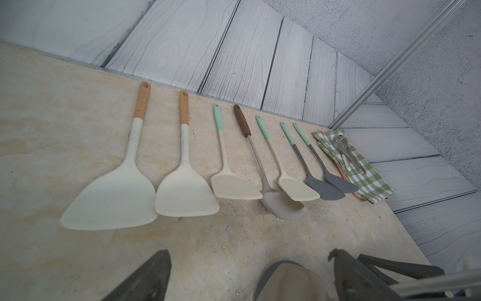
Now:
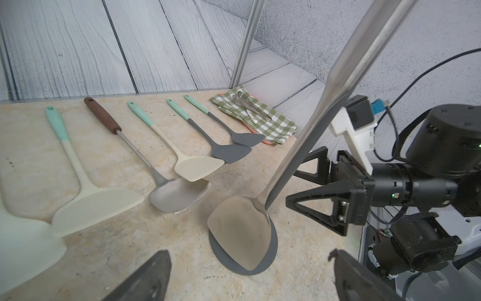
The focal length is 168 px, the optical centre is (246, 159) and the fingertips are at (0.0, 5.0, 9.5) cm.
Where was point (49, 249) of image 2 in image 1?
[210, 201]
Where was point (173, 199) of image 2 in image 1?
[276, 207]
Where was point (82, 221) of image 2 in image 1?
[226, 192]
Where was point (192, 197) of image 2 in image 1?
[288, 212]
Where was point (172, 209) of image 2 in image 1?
[275, 215]
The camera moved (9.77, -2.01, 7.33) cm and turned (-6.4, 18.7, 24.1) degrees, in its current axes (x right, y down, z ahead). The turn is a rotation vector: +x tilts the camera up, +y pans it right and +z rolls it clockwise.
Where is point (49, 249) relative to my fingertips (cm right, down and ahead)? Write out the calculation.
Same point in image 1: (210, 201)
Lens distortion: small
With the camera's turn undone = (210, 201) rotated by (6.4, -18.7, -24.1) degrees = (169, 209)
Disparity in x = 169 - 49 = 120 px
Pixels from centre = 169 - 246 = -77 px
Depth = (focal length × move right - pixels from centre × move ahead) / disparity = (168 × 9.77 - (-77) × 7.33) / 120 = (1641.36 - (-564.41)) / 120 = 2205.77 / 120 = 18.4 cm
Right of the camera ≈ -21.6 cm
Down from the camera ≈ 9.1 cm
Offset = (right, down, depth) - fingertips = (-21.6, 9.1, 18.4) - (0.0, 5.0, 9.5) = (-21.6, 4.1, 8.9) cm
Between the fingers? no
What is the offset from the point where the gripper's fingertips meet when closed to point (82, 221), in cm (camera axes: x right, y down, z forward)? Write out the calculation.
Same point in image 1: (226, 192)
Lens distortion: small
With the camera's turn undone = (226, 192) rotated by (6.4, -18.7, -24.1) degrees = (182, 193)
Disparity in x = 182 - 82 = 100 px
Pixels from centre = 182 - 246 = -64 px
Depth = (focal length × move right - pixels from centre × move ahead) / disparity = (168 × 9.77 - (-64) × 7.33) / 100 = (1641.36 - (-469.12)) / 100 = 2110.48 / 100 = 21.1 cm
Right of the camera ≈ -20.6 cm
Down from the camera ≈ 7.2 cm
Offset = (right, down, depth) - fingertips = (-20.6, 7.2, 21.1) - (0.0, 5.0, 9.5) = (-20.6, 2.2, 11.6) cm
Between the fingers? no
